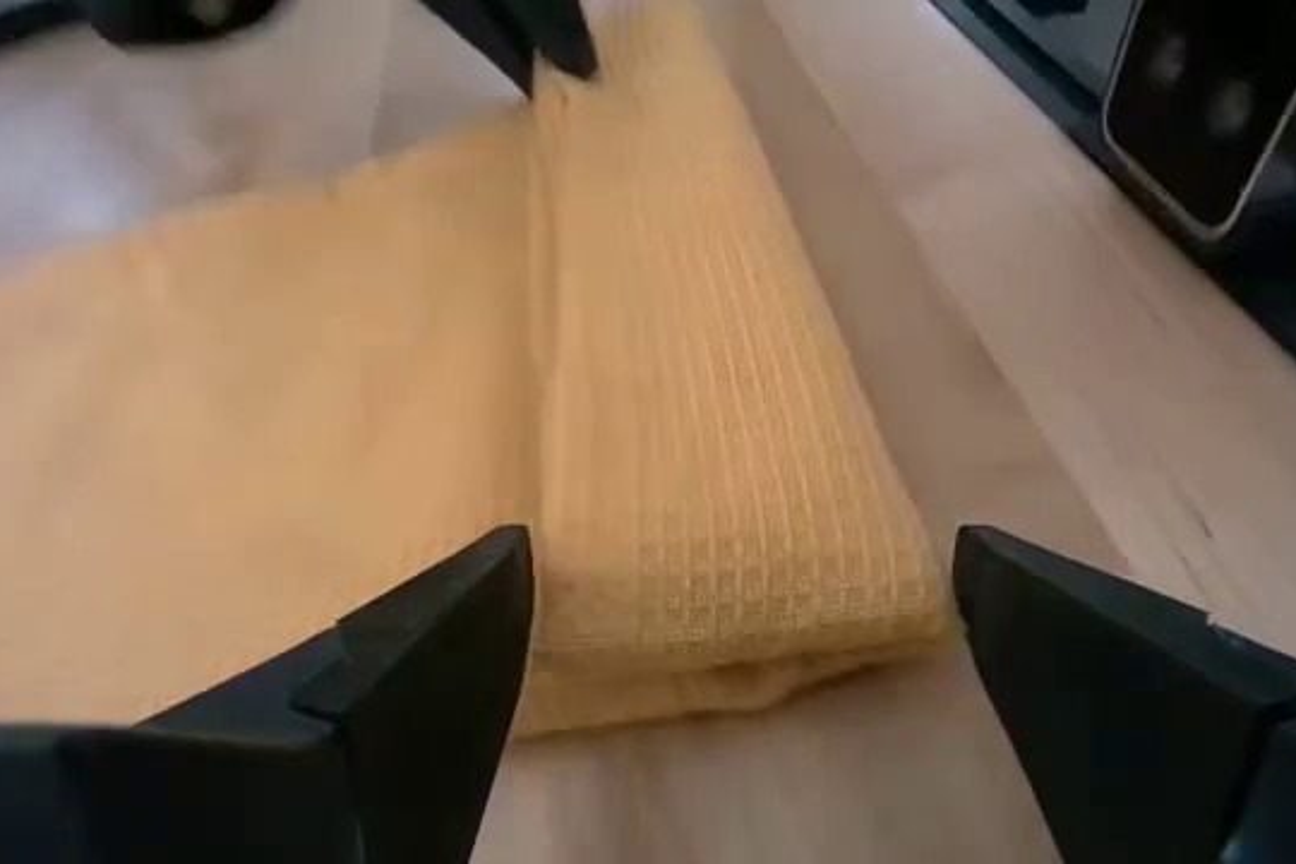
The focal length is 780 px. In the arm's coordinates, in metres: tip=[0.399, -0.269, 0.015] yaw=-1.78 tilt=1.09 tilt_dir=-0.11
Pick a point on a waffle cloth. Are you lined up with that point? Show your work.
Waffle cloth: pixel (466, 339)
Where the gripper would land, going straight down: (747, 580)
Error right in the picture ≈ -0.064 m
Error up in the picture ≈ 0.080 m
Picture right, in the arm's axes = (cos(yaw), sin(yaw)) = (cos(-1.78), sin(-1.78)) = (-0.208, -0.978)
Picture up, in the arm's axes = (-sin(yaw), cos(yaw)) = (0.978, -0.208)
Move = error right × picture right + error up × picture up = -0.064 × (-0.208, -0.978) + 0.080 × (0.978, -0.208) = (0.092, 0.046) m
Target = tip + move = (0.399, -0.269) + (0.092, 0.046) = (0.491, -0.223) m
Length of the move = √(0.092² + 0.046²) = 0.103 m
Lined up (within 0.02 m)? 0.103 ≥ 0.02, so no
